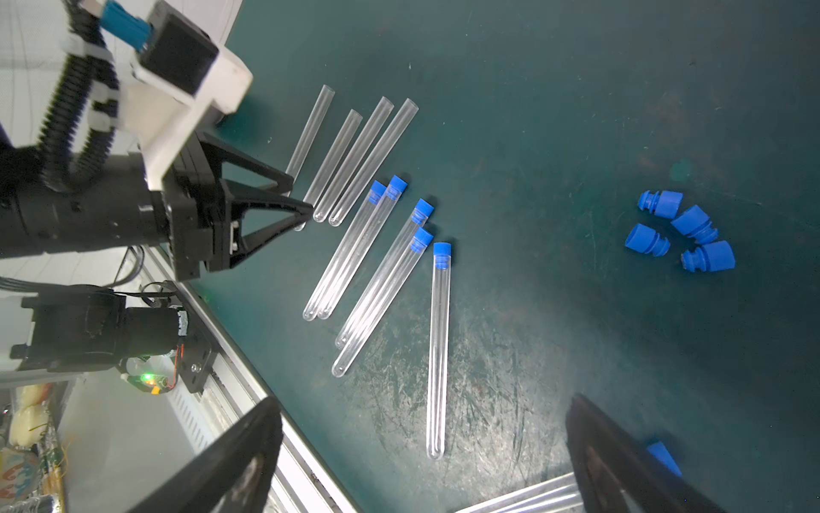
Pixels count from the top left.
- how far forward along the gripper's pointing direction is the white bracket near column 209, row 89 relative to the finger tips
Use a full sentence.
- For the fingertips to be even with the white bracket near column 209, row 89, the arm must advance 11.3 cm.
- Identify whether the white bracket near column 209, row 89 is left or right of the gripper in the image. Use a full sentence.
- To reach the white bracket near column 209, row 89, the hand has to go left.
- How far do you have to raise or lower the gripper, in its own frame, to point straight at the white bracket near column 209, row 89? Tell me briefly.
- Move the gripper 9.1 cm up.
